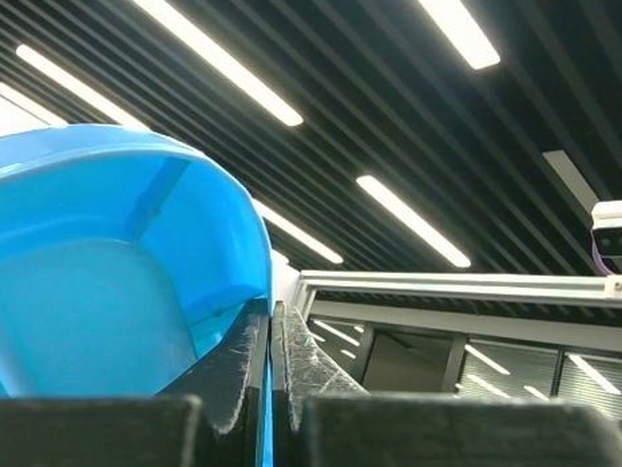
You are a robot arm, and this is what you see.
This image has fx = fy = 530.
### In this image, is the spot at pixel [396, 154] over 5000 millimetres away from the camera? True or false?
false

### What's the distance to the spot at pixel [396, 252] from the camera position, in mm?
3786 millimetres.

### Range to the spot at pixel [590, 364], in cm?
Maybe 380.3 centimetres.

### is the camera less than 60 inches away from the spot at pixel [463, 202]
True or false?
false

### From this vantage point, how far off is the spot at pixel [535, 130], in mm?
It's about 2178 millimetres away.

